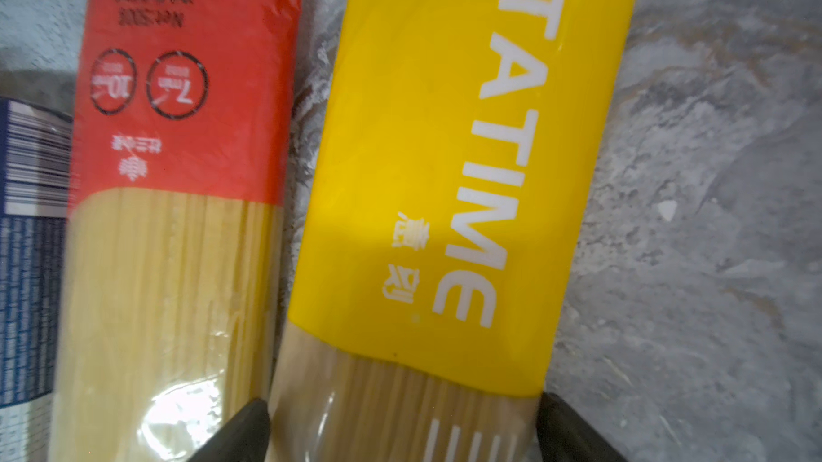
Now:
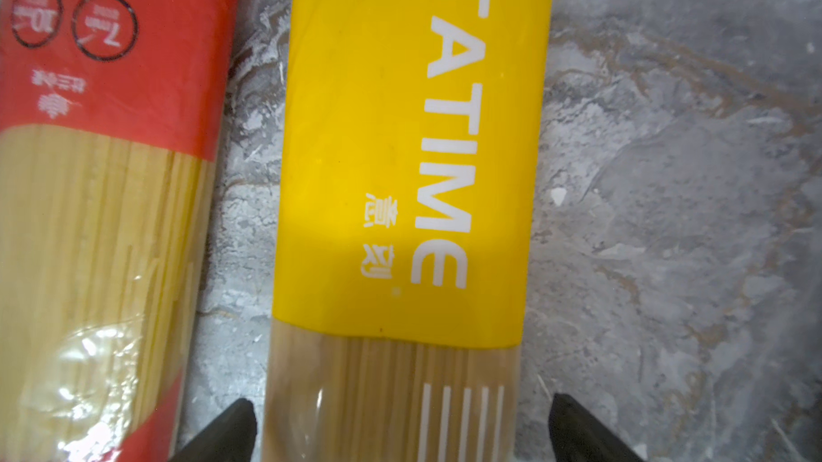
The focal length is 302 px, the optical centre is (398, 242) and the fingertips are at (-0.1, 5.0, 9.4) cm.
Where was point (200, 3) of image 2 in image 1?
[265, 49]
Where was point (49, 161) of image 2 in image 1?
[131, 223]
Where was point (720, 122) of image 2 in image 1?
out of view
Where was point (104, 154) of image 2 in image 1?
[182, 211]
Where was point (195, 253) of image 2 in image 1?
[270, 300]
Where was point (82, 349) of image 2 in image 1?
[172, 410]
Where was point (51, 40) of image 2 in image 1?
[128, 105]
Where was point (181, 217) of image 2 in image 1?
[256, 266]
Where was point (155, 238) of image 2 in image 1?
[233, 291]
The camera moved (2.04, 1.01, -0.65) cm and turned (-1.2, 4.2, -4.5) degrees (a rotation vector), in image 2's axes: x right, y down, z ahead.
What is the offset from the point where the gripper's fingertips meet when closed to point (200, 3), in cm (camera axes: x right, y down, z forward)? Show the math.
In image 1: (265, 49)
Lens distortion: small
With the camera's turn undone = (265, 49) rotated by (1.2, -4.2, 4.5) degrees = (252, 22)
Shift in x = 252 - 200 = 52 px
Pixels from centre = 252 - 398 = -146 px
Depth = (focal length * move right - pixels from centre * move ahead) / shift = (302 * 2.04 - (-146) * (-0.65)) / 52 = (616.08 - 94.9) / 52 = 521.18 / 52 = 10.0 cm
Right of the camera: about -6.6 cm
Down from the camera: about -7.5 cm
From the fingertips = (right, down, depth) - fingertips = (-6.6, -7.5, 10.0) - (-0.1, 5.0, 9.4) = (-6.5, -12.5, 0.6) cm
Between the fingers? no
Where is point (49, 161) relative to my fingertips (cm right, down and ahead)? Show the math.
In image 1: (131, 223)
Lens distortion: small
With the camera's turn undone = (131, 223) rotated by (1.2, -4.2, 4.5) degrees = (91, 192)
Shift in x = 91 - 49 = 42 px
Pixels from centre = 91 - 398 = -307 px
Depth = (focal length * move right - pixels from centre * move ahead) / shift = (302 * 2.04 - (-307) * (-0.65)) / 42 = (616.08 - 199.55) / 42 = 416.53 / 42 = 9.9 cm
Right of the camera: about -11.5 cm
Down from the camera: about -2.5 cm
From the fingertips = (right, down, depth) - fingertips = (-11.5, -2.5, 9.9) - (-0.1, 5.0, 9.4) = (-11.4, -7.5, 0.5) cm
Between the fingers? no
